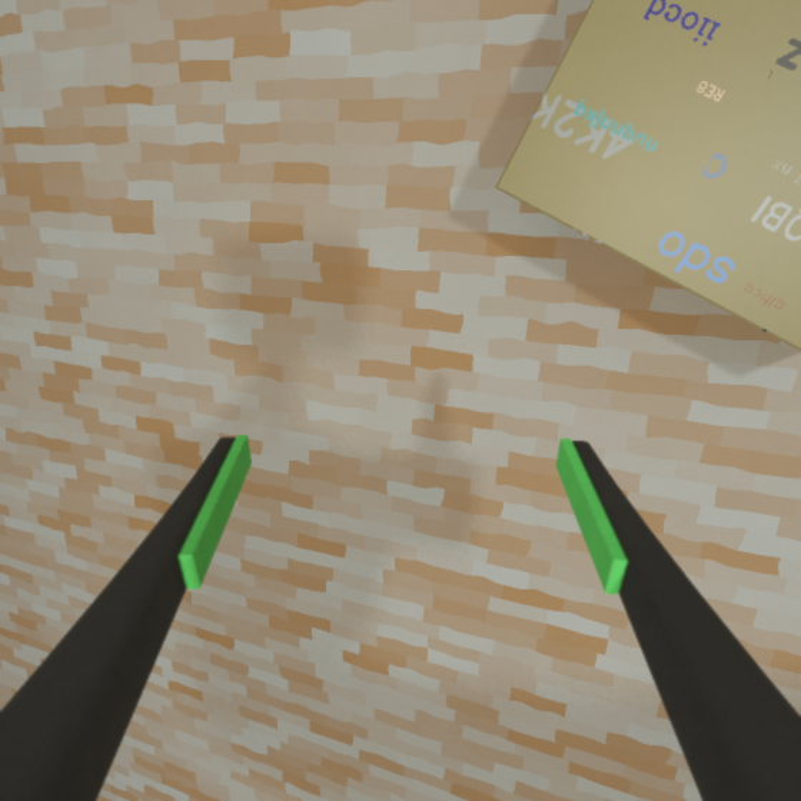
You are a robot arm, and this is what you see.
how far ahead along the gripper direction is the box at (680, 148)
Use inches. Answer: around 3.1 in
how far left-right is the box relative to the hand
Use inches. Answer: 3.2 in to the right
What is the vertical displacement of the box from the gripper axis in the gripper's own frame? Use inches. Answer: 2.2 in up
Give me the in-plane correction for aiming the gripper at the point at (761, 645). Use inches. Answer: 7.2 in to the right, then 7.0 in down
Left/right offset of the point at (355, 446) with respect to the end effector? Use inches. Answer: 1.2 in to the left
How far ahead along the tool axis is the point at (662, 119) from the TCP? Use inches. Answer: around 3.3 in
